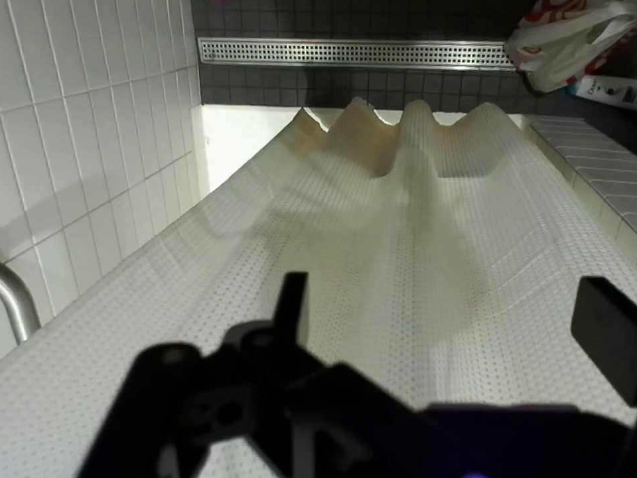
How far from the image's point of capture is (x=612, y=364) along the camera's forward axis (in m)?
0.131

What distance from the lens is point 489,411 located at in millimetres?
91

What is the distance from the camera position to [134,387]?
0.321ft

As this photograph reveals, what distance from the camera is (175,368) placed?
4.06 inches
